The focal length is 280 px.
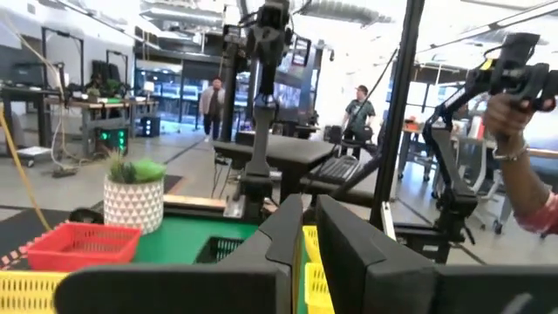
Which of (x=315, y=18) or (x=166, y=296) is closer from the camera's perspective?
(x=166, y=296)

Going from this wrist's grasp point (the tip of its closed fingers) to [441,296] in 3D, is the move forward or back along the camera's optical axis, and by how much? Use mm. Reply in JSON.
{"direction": "back", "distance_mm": 73}

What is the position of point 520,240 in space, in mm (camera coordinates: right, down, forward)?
(2789, 943, 3265)

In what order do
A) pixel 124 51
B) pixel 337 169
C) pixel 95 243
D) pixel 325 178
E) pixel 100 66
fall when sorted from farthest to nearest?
pixel 124 51 → pixel 100 66 → pixel 337 169 → pixel 325 178 → pixel 95 243

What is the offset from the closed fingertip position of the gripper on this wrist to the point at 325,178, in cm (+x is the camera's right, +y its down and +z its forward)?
(15.7, 5.2, 96.1)

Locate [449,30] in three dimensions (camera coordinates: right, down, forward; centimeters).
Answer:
(288.7, -222.2, 480.3)

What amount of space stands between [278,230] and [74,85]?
17.441 ft

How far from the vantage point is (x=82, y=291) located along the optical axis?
0.120 ft

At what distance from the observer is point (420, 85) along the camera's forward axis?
5.16 meters

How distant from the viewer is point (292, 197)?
0.10m

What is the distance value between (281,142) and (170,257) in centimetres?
90.9

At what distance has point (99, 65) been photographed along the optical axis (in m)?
4.82

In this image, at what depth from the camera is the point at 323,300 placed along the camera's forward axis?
1.637ft

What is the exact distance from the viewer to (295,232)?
7.4cm

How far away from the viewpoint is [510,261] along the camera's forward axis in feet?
8.88

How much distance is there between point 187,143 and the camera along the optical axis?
216.40 inches

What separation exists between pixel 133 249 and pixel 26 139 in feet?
16.10

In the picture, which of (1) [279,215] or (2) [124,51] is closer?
(1) [279,215]

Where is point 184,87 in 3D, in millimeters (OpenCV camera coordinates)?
(-1929, -1432, 5613)

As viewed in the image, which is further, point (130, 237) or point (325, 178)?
point (325, 178)

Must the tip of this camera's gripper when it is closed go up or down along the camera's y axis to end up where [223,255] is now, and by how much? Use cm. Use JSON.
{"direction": "down", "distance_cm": 17.8}

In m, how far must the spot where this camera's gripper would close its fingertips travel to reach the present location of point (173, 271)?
0.08

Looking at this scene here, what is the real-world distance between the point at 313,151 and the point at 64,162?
13.280 feet

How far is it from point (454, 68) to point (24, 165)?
22.531 ft

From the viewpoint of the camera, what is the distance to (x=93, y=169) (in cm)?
375.3

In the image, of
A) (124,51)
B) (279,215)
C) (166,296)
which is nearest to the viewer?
(166,296)

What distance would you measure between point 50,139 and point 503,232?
6.26m
